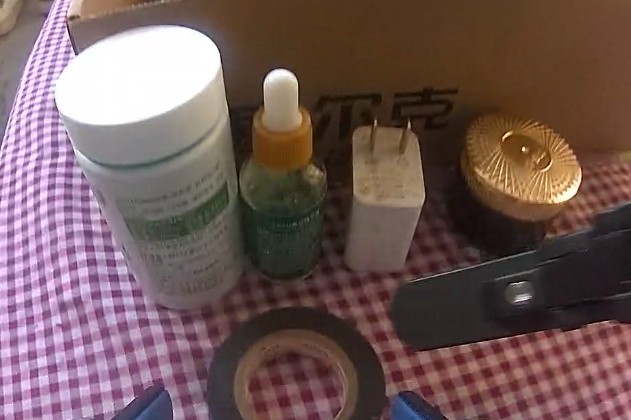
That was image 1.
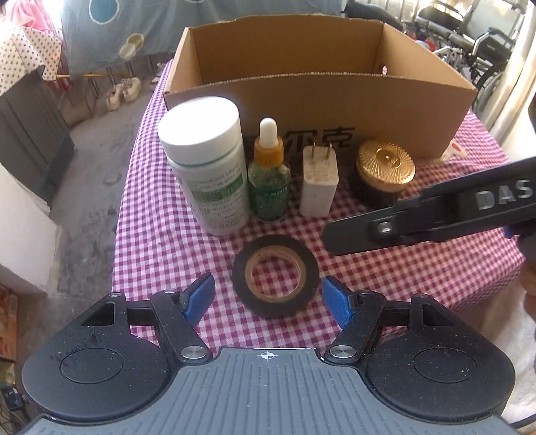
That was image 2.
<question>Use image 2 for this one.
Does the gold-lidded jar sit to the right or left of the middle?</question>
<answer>right</answer>
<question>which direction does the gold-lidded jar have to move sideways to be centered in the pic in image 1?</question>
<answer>left</answer>
